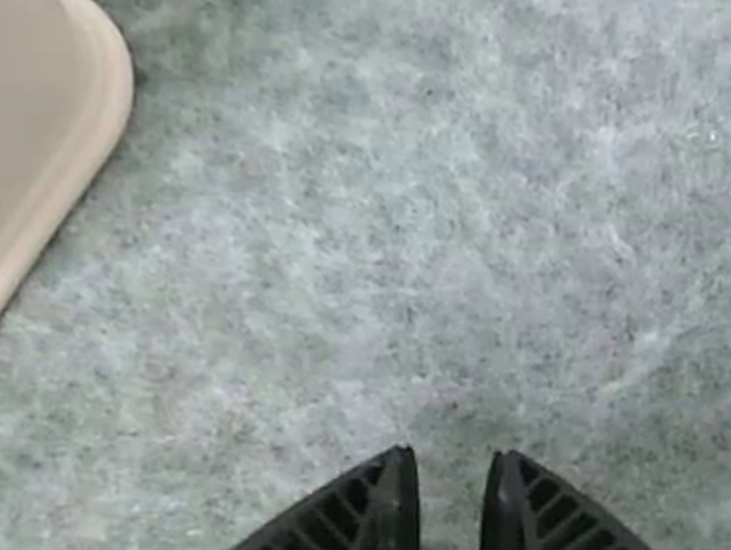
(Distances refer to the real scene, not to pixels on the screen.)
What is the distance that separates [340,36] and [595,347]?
6.2cm

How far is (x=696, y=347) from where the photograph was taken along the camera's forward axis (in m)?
0.131

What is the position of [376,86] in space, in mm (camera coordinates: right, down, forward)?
(2, -29, 142)

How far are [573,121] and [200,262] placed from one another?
2.40 inches

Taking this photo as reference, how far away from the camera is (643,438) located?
0.427 ft

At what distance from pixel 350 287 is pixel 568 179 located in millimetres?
37

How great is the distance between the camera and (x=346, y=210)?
13.9cm

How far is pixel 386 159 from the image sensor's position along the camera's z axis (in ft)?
0.459

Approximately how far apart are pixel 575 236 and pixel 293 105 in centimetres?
4.8

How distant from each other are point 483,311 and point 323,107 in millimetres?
40

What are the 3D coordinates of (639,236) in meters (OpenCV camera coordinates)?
(0.042, -0.006, 0.134)

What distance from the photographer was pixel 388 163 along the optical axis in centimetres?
14.0

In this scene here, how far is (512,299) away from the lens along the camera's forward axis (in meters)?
0.135

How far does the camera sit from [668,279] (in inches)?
5.24

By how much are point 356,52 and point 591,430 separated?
0.224ft

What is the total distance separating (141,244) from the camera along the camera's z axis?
141 mm

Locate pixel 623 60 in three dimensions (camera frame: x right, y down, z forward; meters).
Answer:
(0.040, -0.033, 0.138)

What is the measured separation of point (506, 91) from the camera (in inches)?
5.50
